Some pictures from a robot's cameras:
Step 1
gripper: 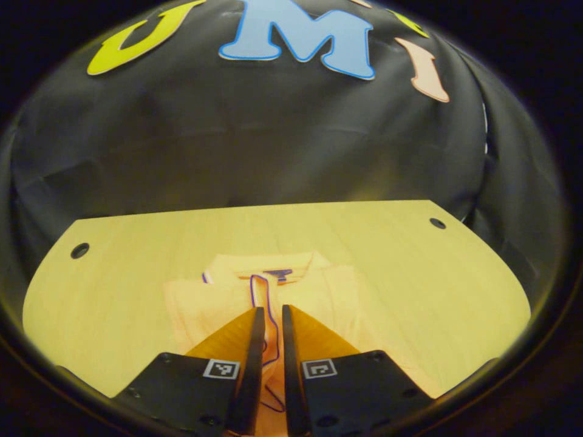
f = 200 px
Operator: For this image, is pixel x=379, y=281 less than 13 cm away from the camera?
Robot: no
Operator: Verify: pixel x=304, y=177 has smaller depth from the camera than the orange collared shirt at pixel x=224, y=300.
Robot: no
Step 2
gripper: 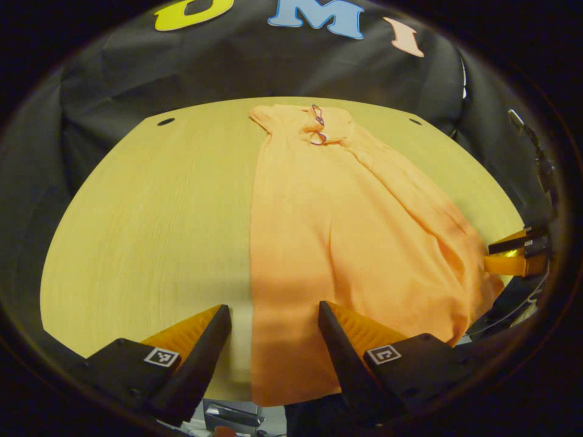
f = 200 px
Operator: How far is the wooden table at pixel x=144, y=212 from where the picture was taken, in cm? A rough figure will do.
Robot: about 22 cm
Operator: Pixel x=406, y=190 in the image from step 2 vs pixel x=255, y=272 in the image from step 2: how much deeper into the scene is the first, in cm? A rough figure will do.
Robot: about 9 cm
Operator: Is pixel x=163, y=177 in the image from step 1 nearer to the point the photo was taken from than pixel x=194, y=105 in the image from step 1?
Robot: no
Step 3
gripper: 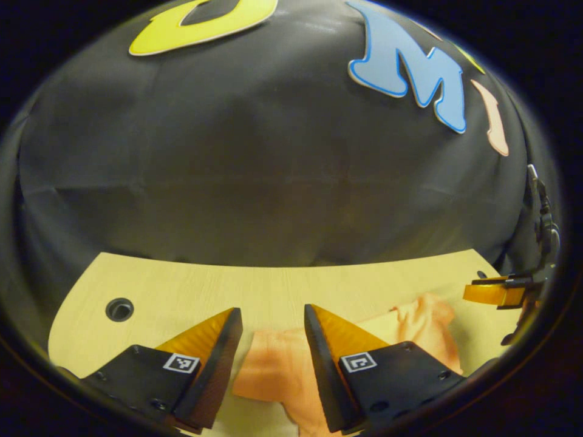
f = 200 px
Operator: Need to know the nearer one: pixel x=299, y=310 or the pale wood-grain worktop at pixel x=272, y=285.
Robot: pixel x=299, y=310
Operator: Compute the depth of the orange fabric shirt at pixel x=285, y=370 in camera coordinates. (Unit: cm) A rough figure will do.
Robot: about 17 cm
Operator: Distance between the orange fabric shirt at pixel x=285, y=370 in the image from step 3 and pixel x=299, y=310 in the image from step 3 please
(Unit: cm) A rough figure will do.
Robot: about 11 cm
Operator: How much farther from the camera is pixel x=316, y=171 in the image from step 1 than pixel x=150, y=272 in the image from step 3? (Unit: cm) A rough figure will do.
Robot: 14 cm
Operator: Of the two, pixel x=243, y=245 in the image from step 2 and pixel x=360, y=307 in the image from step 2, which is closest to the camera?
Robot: pixel x=360, y=307 in the image from step 2
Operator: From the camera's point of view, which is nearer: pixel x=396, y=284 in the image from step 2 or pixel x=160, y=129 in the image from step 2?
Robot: pixel x=396, y=284 in the image from step 2
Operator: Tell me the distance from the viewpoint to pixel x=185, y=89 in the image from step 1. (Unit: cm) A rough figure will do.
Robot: about 24 cm
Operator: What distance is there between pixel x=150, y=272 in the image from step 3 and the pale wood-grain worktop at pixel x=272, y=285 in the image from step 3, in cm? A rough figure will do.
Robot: about 23 cm
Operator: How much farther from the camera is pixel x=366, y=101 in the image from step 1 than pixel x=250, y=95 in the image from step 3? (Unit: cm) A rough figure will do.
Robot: 13 cm
